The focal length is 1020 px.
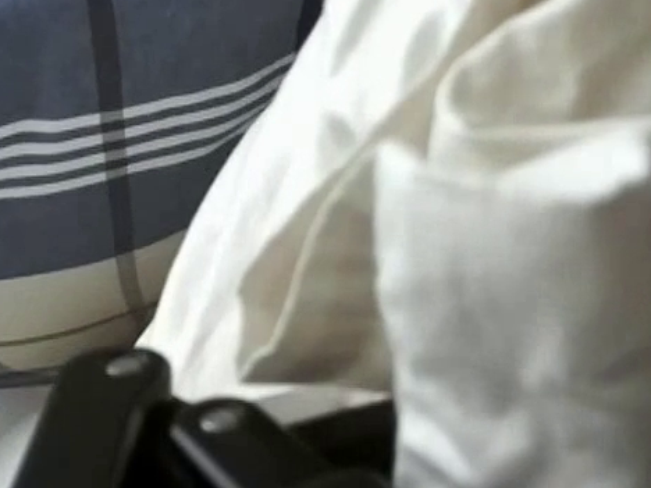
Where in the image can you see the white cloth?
[643, 7]

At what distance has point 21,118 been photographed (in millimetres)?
354

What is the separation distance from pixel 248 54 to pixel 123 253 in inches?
3.59

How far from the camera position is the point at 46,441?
0.371 feet

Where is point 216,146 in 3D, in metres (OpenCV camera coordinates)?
(-0.039, -0.035, 0.366)

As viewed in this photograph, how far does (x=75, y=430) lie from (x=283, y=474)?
0.084 feet

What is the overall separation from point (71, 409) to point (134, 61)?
0.810ft

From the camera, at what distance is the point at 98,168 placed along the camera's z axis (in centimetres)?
36.6

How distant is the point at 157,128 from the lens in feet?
1.184

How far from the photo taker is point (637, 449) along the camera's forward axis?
0.101 meters

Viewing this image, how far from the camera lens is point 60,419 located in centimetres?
11.7

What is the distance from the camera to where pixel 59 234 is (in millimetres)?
379

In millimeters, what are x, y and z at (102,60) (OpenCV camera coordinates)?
(-76, -63, 348)

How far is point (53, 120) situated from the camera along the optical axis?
35.6 centimetres
